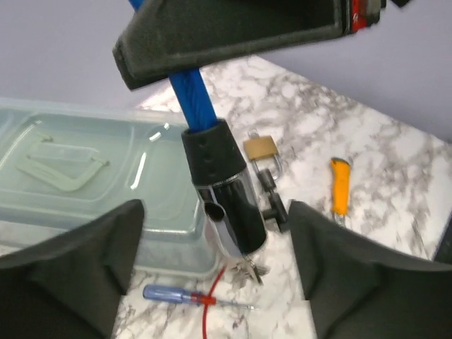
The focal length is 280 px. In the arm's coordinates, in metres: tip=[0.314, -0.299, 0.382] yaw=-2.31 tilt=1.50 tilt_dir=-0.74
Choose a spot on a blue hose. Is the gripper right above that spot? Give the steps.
Blue hose: at (187, 82)
Spot straight below the gripper: (215, 208)
Error right in the picture ≈ -0.006 m
Error up in the picture ≈ 0.016 m
Picture right, in the arm's axes = (cos(yaw), sin(yaw)) = (cos(-2.31), sin(-2.31)) = (-0.674, -0.739)
Picture up, in the arm's axes = (-sin(yaw), cos(yaw)) = (0.739, -0.674)
Move = error right × picture right + error up × picture up = -0.006 × (-0.674, -0.739) + 0.016 × (0.739, -0.674) = (0.016, -0.006) m
New position = tip + move = (0.314, -0.299) + (0.016, -0.006) = (0.330, -0.305) m
Distance to move = √(0.016² + (-0.006)²) = 0.017 m
Lined up (within 0.02 m)? 0.017 < 0.02, so yes
